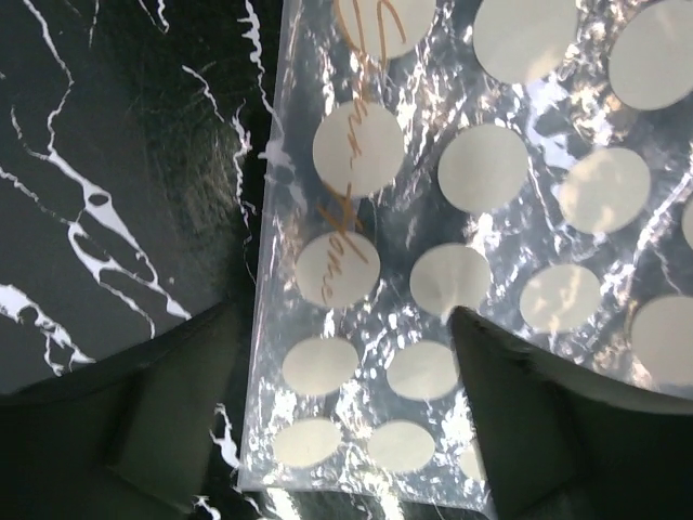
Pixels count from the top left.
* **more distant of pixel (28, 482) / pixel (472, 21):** pixel (472, 21)
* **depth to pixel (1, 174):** 15cm
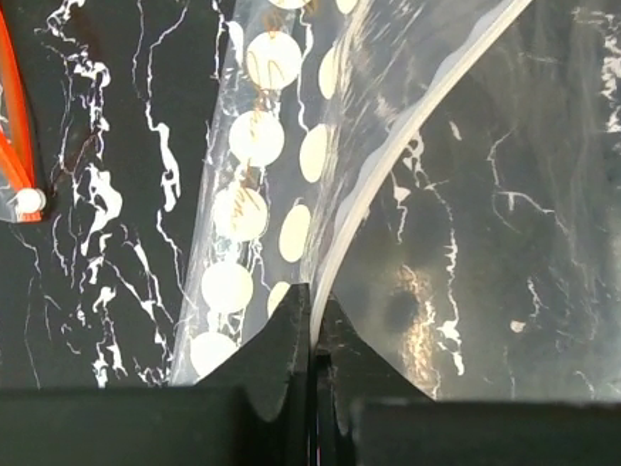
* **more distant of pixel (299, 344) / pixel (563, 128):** pixel (563, 128)
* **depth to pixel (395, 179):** 27cm
